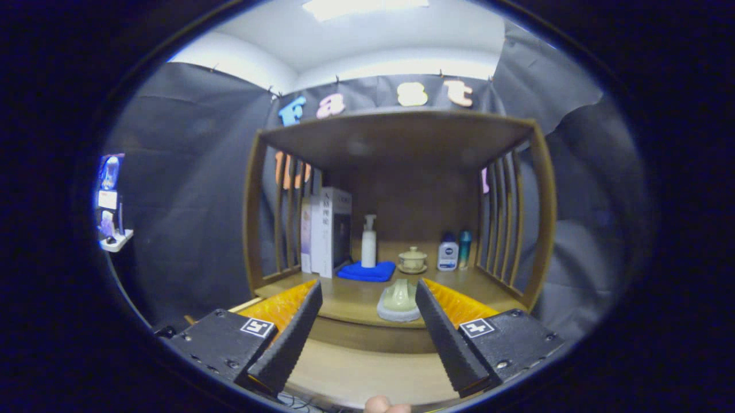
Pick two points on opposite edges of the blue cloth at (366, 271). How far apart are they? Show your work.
Actual size ≈ 14.6 cm
Endpoints: (338, 271), (393, 271)
Apparent size = 393 − 338 = 55 px
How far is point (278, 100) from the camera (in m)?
1.19
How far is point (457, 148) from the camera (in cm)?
39.0
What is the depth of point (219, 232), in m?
0.81
